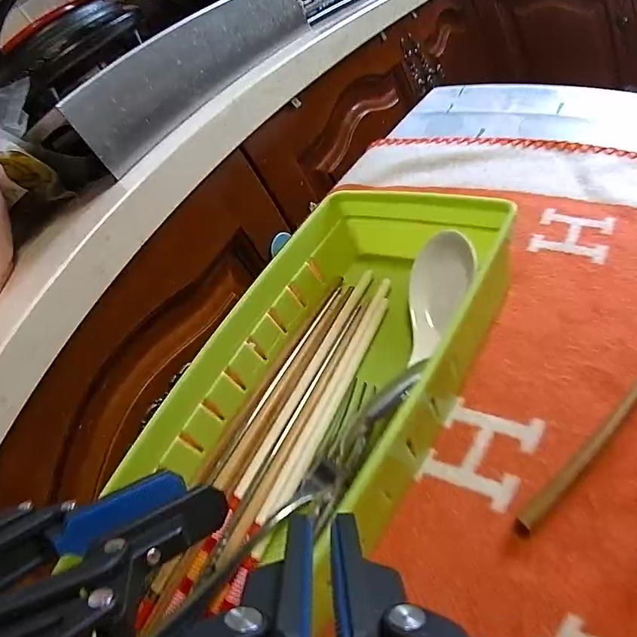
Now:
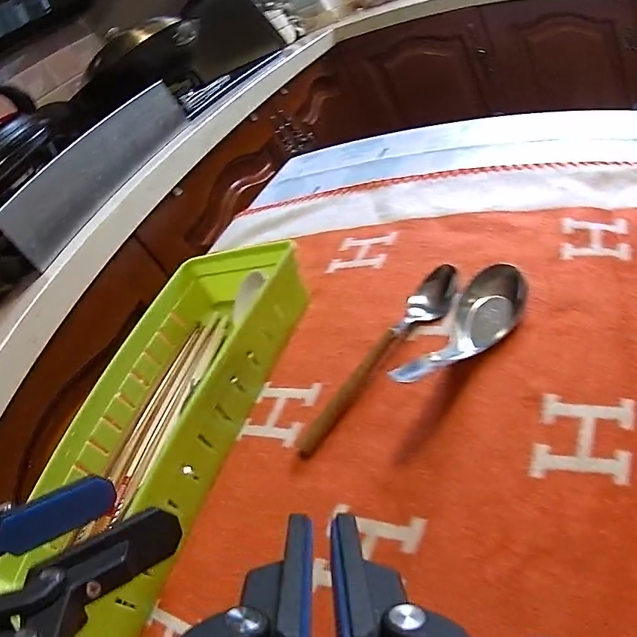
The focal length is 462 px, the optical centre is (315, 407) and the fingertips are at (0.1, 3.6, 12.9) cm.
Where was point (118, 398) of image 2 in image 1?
[226, 376]
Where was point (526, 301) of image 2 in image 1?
out of view
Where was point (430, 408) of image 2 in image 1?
out of view
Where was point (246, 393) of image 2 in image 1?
[439, 415]
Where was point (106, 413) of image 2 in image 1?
[208, 397]
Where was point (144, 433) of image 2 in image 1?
[265, 429]
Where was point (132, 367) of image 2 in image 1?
[249, 334]
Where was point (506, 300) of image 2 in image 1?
out of view
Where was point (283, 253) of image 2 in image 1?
[500, 219]
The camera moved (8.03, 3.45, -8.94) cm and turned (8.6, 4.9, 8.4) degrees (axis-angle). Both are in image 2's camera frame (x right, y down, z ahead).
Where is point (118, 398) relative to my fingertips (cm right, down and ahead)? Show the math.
Same point in image 1: (226, 376)
Lens distortion: too large to triangulate
Depth ≈ 32.2 cm
Right of the camera ≈ -14.6 cm
Down from the camera ≈ -0.7 cm
From the fingertips = (right, down, depth) - fingertips = (-14.6, -0.7, 32.2) - (0.1, 3.6, 12.9) = (-14.7, -4.3, 19.3) cm
If I closed now, would that point be between the fingertips? no
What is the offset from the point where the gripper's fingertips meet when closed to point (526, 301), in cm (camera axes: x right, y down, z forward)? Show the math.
Same point in image 1: out of view, so can't triangulate
Depth ≈ 23.4 cm
Right of the camera ≈ 11.8 cm
Down from the camera ≈ -5.9 cm
From the fingertips = (right, down, depth) - fingertips = (11.8, -5.9, 23.4) - (0.1, 3.6, 12.9) = (11.7, -9.5, 10.5) cm
If I closed now, would that point be between the fingertips? no
